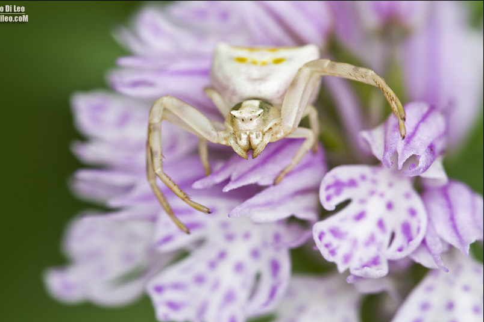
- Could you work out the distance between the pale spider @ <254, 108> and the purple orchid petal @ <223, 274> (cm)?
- 1.2 centimeters
